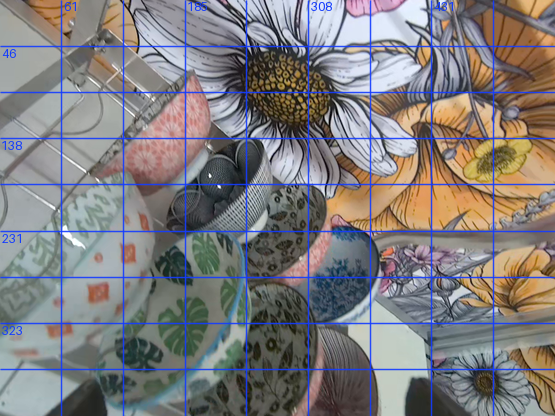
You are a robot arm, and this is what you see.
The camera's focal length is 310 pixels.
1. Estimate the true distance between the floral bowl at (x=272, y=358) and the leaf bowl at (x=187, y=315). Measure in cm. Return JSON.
{"answer_cm": 8.5}
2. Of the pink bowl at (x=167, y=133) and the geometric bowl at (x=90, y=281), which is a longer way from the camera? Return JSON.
{"answer": "pink bowl"}
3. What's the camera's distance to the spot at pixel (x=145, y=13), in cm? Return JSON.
{"answer_cm": 33.0}
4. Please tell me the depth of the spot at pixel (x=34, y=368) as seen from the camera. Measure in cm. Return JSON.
{"answer_cm": 20.4}
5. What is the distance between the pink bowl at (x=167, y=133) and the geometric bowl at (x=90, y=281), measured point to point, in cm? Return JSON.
{"answer_cm": 11.1}
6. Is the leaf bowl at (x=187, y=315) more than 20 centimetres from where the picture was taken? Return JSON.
{"answer": true}
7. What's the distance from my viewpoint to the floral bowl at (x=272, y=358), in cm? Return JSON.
{"answer_cm": 27.1}
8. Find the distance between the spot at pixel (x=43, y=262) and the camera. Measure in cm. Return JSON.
{"answer_cm": 20.5}
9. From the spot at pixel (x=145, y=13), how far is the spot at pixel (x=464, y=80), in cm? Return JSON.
{"answer_cm": 33.7}
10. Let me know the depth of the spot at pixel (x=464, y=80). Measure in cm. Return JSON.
{"answer_cm": 32.7}
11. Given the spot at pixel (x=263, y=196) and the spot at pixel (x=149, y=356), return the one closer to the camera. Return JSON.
{"answer": "spot at pixel (x=149, y=356)"}
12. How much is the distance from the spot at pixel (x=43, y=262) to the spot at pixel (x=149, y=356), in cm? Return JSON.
{"answer_cm": 9.8}
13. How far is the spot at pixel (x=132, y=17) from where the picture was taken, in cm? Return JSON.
{"answer_cm": 33.5}
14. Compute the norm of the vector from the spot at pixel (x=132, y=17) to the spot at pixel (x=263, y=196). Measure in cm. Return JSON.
{"answer_cm": 24.9}
